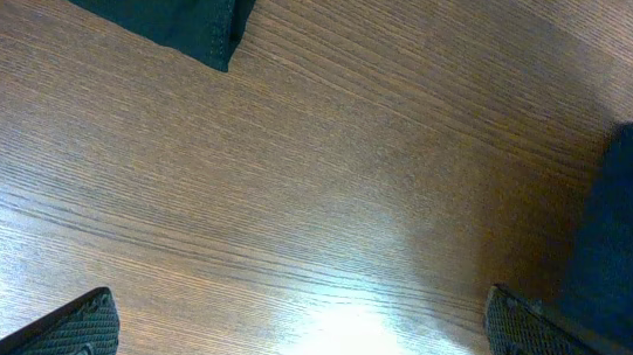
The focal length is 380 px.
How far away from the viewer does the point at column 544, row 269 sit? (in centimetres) about 36.2cm
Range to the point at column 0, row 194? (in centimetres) about 25.8cm
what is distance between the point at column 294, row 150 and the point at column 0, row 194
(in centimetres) about 21.0cm
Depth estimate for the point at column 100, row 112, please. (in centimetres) about 25.3cm
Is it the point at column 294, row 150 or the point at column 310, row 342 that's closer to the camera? the point at column 294, row 150
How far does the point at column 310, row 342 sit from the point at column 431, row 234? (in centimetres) about 14.4cm
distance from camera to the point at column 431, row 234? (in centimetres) about 32.9cm
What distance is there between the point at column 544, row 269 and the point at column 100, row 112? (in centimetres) about 40.0cm
